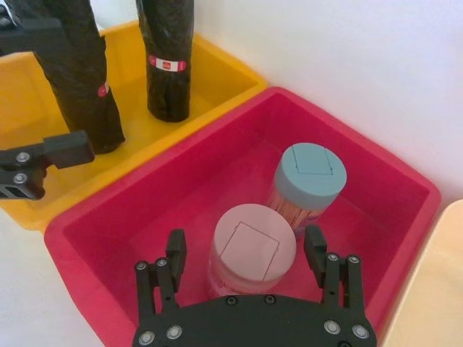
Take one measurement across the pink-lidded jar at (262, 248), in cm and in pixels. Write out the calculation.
Actual size ≈ 4.8 cm
Edges: (213, 248), (296, 248)
Size in pixels = 296 − 213 = 83 px
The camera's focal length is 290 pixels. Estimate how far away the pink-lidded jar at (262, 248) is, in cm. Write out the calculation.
Distance = focal length × actual size / size in pixels = 290 × 4.8 / 83 = 16.8 cm
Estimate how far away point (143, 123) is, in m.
0.315
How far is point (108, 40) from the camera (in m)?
0.300
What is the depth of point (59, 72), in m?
0.205
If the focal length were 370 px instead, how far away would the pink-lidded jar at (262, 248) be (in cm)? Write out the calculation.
Distance = focal length × actual size / size in pixels = 370 × 4.8 / 83 = 21.4 cm
